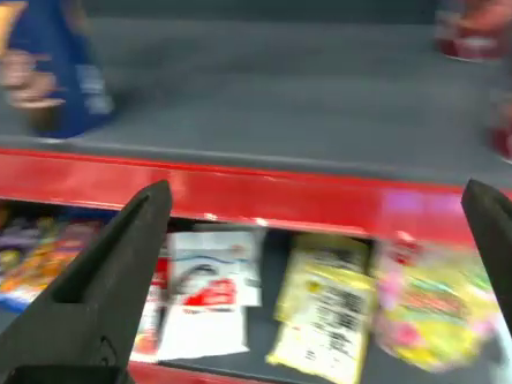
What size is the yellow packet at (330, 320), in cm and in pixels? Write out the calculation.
Physical size: about 18.0 cm
Endpoints: (312, 374), (347, 270)
Size in pixels = sqrt((347 - 312)^2 + (374 - 270)^2) = 110 px
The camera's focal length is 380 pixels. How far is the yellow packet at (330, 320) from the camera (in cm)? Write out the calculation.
Distance = focal length * physical size / size in pixels = 380 * 18.0 / 110 = 62.2 cm
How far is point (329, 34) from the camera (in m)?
0.437
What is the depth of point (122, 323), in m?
0.089
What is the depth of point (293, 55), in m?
0.395
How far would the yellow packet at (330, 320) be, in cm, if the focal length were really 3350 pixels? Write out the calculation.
Distance = focal length * physical size / size in pixels = 3350 * 18.0 / 110 = 548.2 cm
